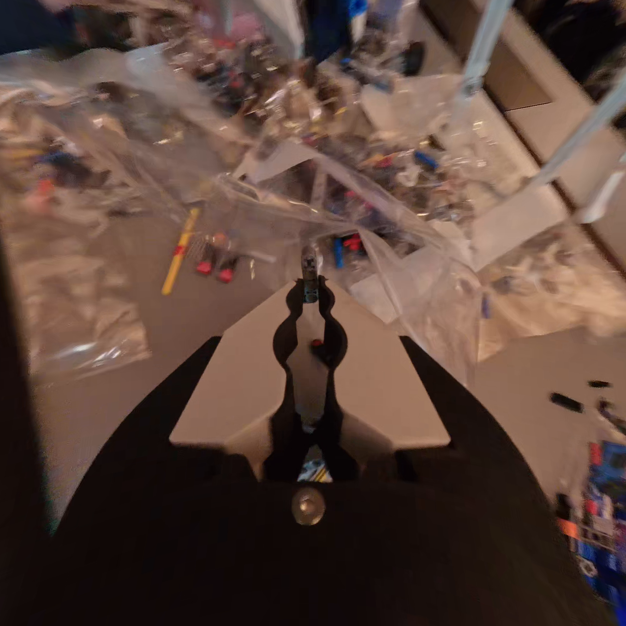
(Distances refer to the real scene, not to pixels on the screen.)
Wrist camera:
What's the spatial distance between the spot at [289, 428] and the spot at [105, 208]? 8.9 inches.
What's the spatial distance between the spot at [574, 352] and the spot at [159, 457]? 13.1 inches.
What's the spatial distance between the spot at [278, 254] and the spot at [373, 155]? 4.7 inches.
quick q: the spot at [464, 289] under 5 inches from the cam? No.
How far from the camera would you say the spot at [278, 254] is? 9.0 inches.
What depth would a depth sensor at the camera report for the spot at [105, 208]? 8.2 inches.
